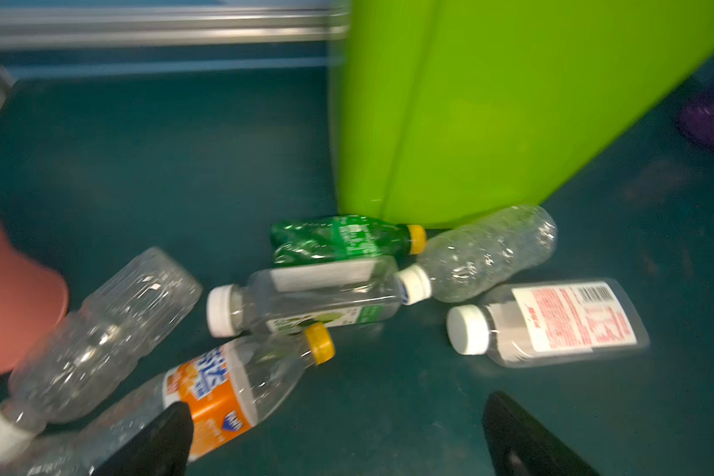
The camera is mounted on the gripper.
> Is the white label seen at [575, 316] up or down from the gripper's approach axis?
down
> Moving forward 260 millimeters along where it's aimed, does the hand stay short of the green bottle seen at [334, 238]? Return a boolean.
false
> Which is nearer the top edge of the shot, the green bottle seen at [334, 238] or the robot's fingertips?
the green bottle seen at [334, 238]
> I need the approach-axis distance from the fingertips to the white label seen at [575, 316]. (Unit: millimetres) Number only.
125
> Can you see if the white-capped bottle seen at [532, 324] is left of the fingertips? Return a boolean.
false
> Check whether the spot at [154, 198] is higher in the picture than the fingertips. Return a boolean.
true
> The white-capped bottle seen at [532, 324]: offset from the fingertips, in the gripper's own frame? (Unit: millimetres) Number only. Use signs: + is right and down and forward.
166, 75, 118
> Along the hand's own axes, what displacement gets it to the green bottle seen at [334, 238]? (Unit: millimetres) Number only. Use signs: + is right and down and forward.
5, 31, 178
